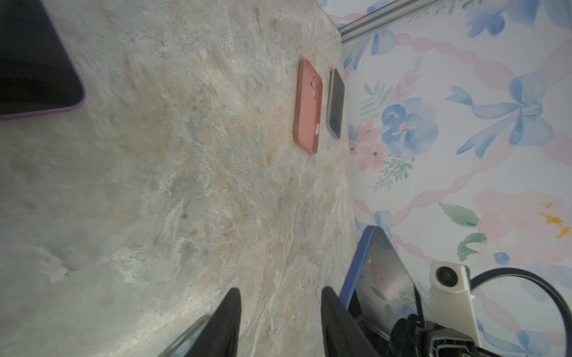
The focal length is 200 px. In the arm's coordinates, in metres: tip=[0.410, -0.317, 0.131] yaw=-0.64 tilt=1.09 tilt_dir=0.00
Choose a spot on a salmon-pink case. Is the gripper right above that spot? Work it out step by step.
Salmon-pink case: at (308, 98)
Where the gripper would land: (154, 261)
Gap right in the image ≈ 0.243 m
Gap up in the image ≈ 0.221 m
Image right, in the arm's axes = (cos(yaw), sin(yaw)) = (cos(-0.64), sin(-0.64)) = (0.802, -0.597)
Image up, in the arm's axes = (-sin(yaw), cos(yaw)) = (0.597, 0.802)
Move = gap right × image right + gap up × image up = 0.243 × (0.802, -0.597) + 0.221 × (0.597, 0.802) = (0.327, 0.032) m
Target = tip + move = (0.410, -0.317) + (0.327, 0.032) = (0.737, -0.285) m
Distance to move = √(0.327² + 0.032²) = 0.329 m
Lined up (within 0.02 m)? 0.329 ≥ 0.02, so no
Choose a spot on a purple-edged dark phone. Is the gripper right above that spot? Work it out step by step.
Purple-edged dark phone: at (44, 79)
Where the gripper would land: (154, 261)
Gap right in the image ≈ -0.065 m
Gap up in the image ≈ 0.104 m
Image right, in the arm's axes = (cos(yaw), sin(yaw)) = (cos(-0.64), sin(-0.64)) = (0.802, -0.597)
Image up, in the arm's axes = (-sin(yaw), cos(yaw)) = (0.597, 0.802)
Move = gap right × image right + gap up × image up = -0.065 × (0.802, -0.597) + 0.104 × (0.597, 0.802) = (0.010, 0.122) m
Target = tip + move = (0.410, -0.317) + (0.010, 0.122) = (0.420, -0.195) m
Distance to move = √(0.010² + 0.122²) = 0.122 m
Lined up (within 0.02 m)? 0.122 ≥ 0.02, so no
